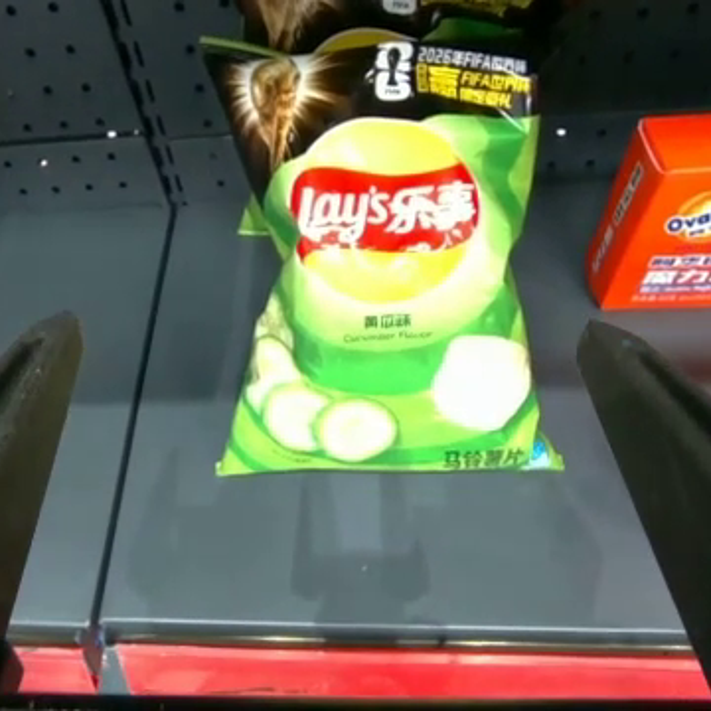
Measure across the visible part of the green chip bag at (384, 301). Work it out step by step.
Real size ~ 18.5 cm
Edges: (375, 48), (391, 468)
Size in pixels = sqrt((391 - 375)**2 + (468 - 48)**2) = 420 px
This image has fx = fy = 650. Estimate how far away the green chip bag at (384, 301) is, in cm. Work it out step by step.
Distance from the camera = focal length * real size / size in pixels = 650 * 18.5 / 420 = 28.6 cm
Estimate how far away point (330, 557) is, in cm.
31.5
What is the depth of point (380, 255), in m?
0.262
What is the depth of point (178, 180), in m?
0.452
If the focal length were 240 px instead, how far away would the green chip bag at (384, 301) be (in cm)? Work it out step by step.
Distance from the camera = focal length * real size / size in pixels = 240 * 18.5 / 420 = 10.6 cm
